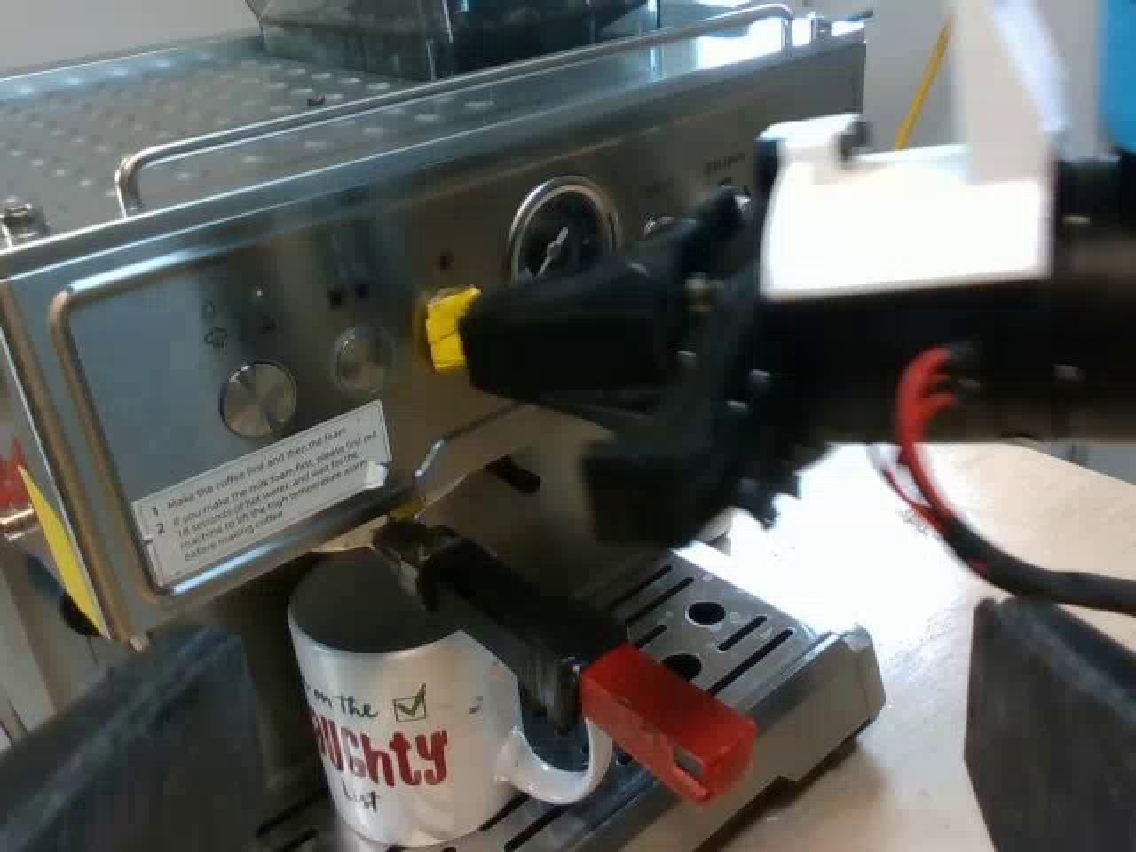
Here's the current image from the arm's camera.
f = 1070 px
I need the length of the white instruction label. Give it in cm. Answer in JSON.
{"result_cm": 6.9}
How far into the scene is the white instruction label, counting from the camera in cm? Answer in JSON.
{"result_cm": 27.9}
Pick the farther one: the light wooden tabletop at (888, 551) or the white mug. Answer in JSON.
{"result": "light wooden tabletop"}
